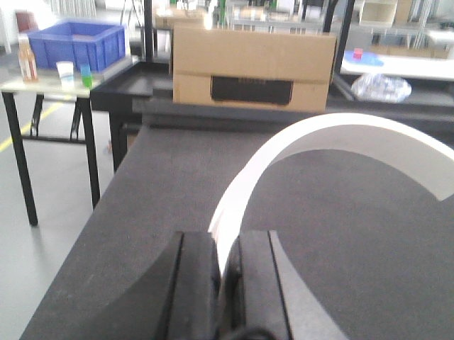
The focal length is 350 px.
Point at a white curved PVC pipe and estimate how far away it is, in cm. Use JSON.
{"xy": [396, 144], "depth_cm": 17.9}
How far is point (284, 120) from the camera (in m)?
1.06
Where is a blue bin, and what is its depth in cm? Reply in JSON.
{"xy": [95, 44], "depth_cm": 159.2}
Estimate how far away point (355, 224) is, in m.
0.69
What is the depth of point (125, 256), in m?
0.59
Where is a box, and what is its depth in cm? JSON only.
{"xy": [224, 67], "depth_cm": 103.1}
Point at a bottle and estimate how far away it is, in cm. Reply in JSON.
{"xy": [27, 63], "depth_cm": 153.4}
